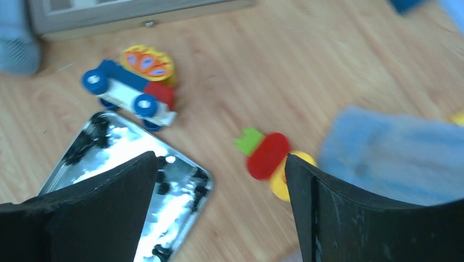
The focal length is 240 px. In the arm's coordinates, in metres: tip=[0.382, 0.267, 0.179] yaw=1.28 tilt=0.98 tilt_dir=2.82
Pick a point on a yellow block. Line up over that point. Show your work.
Yellow block: pixel (277, 182)
Going straight down, the gripper lands at: (220, 156)
Error right in the image ~ 0.069 m
Error up in the image ~ -0.032 m
Image right, in the arm's axes = (cos(yaw), sin(yaw)) = (cos(1.28), sin(1.28)) = (0.287, 0.958)
Image up, in the arm's axes = (-sin(yaw), cos(yaw)) = (-0.958, 0.287)
Move = error right * image right + error up * image up = 0.069 * (0.287, 0.958) + (-0.032) * (-0.958, 0.287) = (0.050, 0.057) m
New position = tip + move = (0.382, 0.267) + (0.050, 0.057) = (0.432, 0.324) m
Distance to move = sqrt(0.050**2 + 0.057**2) = 0.076 m
Lined up before the move (within 0.02 m)? 0.076 >= 0.02, so no
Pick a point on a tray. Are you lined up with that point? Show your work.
Tray: pixel (111, 140)
Going straight down, the gripper lands at: (220, 156)
Error right in the image ~ -0.145 m
Error up in the image ~ 0.020 m
Image right, in the arm's axes = (cos(yaw), sin(yaw)) = (cos(1.28), sin(1.28)) = (0.287, 0.958)
Image up, in the arm's axes = (-sin(yaw), cos(yaw)) = (-0.958, 0.287)
Move = error right * image right + error up * image up = -0.145 * (0.287, 0.958) + 0.020 * (-0.958, 0.287) = (-0.061, -0.133) m
New position = tip + move = (0.382, 0.267) + (-0.061, -0.133) = (0.321, 0.134) m
Distance to move = sqrt((-0.061)**2 + (-0.133)**2) = 0.146 m
Lined up (within 0.02 m)? 0.146 >= 0.02, so no
